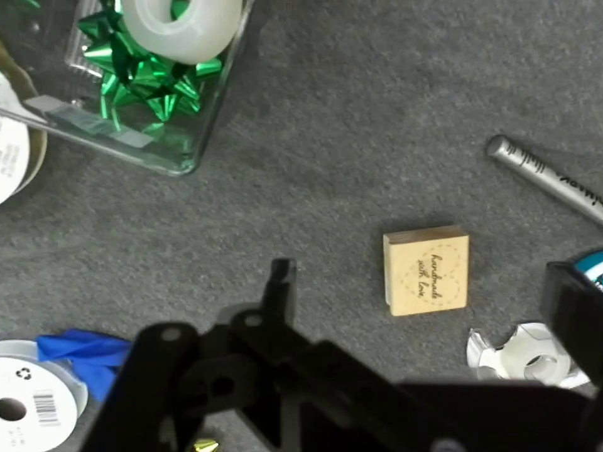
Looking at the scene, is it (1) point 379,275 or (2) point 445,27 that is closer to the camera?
(2) point 445,27

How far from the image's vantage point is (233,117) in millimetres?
273

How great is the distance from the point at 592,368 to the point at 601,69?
0.221 metres

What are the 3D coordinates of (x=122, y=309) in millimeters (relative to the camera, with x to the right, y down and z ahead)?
(-119, 56, 318)

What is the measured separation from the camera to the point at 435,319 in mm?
331

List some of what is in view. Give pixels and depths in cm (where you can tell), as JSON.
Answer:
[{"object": "tape roll", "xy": [531, 357], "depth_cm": 32.3}, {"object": "clear tray", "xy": [186, 160]}, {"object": "blue-capped marker", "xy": [575, 191], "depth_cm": 28.2}]

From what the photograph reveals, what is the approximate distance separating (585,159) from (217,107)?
0.770 ft

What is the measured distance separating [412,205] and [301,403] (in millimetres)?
222

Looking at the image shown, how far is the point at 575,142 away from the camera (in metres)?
0.284

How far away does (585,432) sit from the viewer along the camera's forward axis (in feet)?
0.226

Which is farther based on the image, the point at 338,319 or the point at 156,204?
the point at 338,319

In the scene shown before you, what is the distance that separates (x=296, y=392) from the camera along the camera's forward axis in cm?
9.2

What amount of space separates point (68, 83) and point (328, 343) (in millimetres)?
231

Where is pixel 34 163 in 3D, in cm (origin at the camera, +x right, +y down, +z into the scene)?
(-14.8, -3.5, 27.0)

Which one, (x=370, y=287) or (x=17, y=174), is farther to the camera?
(x=370, y=287)

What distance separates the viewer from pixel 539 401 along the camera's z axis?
8.7cm

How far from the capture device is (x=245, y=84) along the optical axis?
10.49 inches

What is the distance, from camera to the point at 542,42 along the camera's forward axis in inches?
10.29
